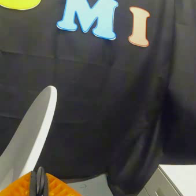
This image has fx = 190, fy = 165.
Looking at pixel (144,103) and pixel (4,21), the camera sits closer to pixel (4,21).
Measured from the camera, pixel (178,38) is 1.24 meters away.
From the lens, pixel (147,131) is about 1.39 meters away.
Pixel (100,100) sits 1.20 meters from the camera.
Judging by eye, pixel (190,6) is 1.17 meters from the camera.
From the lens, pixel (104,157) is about 1.39 meters away.
